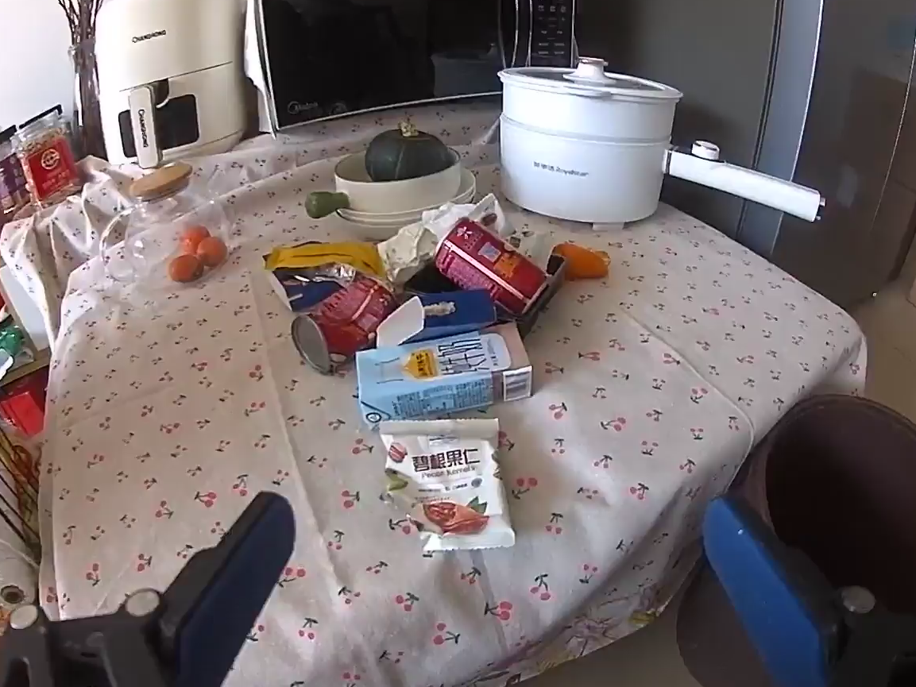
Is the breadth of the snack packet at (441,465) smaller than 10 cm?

yes

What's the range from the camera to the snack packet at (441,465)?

around 29.9 cm

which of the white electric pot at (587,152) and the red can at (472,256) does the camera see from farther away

the white electric pot

